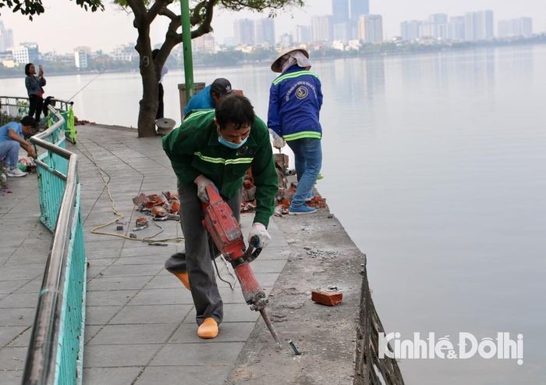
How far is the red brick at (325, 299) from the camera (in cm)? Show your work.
Endpoints: (311, 297), (342, 299)
True size ≈ 21.1 cm
Size in pixels = sqrt((342 - 311)^2 + (299 - 297)^2) = 31 px
Focal length ≈ 900 px
Depth = focal length * true size / size in pixels = 900 * 21.1 / 31 = 612.6 cm
